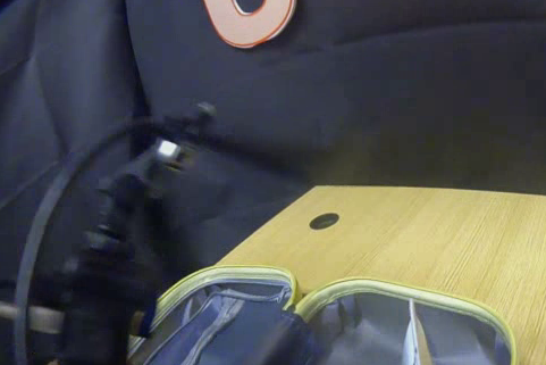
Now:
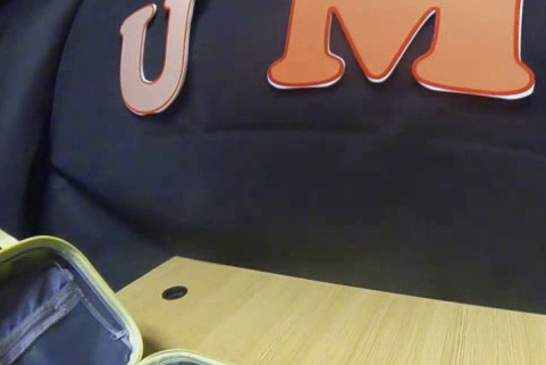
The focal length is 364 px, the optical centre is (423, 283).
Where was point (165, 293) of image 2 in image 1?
[313, 223]
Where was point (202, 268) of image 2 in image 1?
[351, 193]
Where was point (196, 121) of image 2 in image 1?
[323, 36]
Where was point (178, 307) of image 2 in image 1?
[332, 235]
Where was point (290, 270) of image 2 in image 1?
[461, 183]
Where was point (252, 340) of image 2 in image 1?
[434, 262]
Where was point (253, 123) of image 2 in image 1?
[397, 25]
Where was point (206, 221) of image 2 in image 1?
[353, 140]
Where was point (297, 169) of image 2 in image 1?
[463, 68]
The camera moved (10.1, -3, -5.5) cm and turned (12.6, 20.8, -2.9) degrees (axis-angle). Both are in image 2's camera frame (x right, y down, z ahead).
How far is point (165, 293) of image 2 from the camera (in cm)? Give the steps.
In image 1: (313, 223)
Lens distortion: too large to triangulate
Depth by eye ≈ 57.6 cm
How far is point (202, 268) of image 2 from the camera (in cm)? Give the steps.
In image 1: (351, 193)
Lens distortion: too large to triangulate
Depth by eye ≈ 67.2 cm
